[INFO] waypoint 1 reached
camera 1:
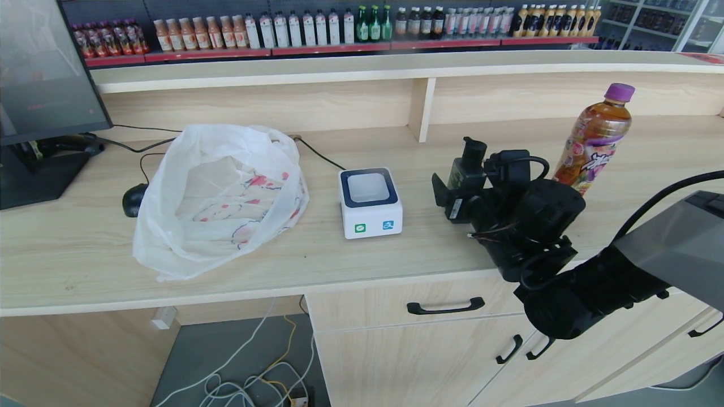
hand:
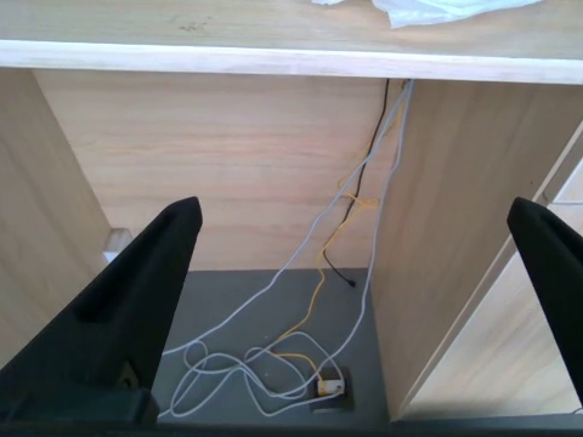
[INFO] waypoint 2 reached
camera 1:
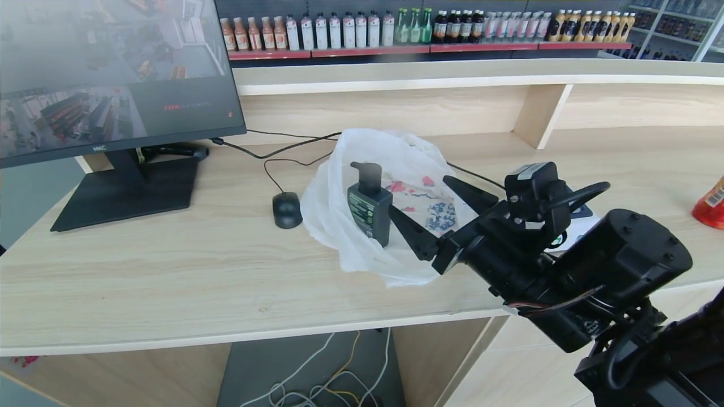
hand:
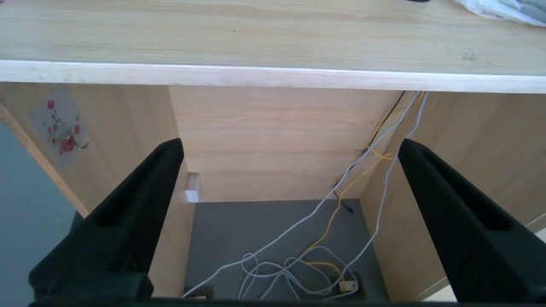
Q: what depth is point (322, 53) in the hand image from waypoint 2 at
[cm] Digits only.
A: 21.0
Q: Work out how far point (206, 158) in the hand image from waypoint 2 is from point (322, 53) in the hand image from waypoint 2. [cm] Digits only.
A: 86.9
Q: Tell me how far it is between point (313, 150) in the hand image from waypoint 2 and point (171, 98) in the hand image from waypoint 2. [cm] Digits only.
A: 51.8
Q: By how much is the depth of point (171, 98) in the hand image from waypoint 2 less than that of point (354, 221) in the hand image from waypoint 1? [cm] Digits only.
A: 31.1
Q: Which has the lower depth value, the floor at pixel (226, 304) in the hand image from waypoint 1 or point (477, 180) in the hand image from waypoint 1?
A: point (477, 180) in the hand image from waypoint 1
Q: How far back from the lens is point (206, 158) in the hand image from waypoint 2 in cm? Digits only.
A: 103.0
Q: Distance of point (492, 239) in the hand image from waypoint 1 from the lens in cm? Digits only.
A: 49.6
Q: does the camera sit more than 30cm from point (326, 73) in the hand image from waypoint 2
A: No
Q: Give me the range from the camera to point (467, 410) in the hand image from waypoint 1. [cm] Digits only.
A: 89.5
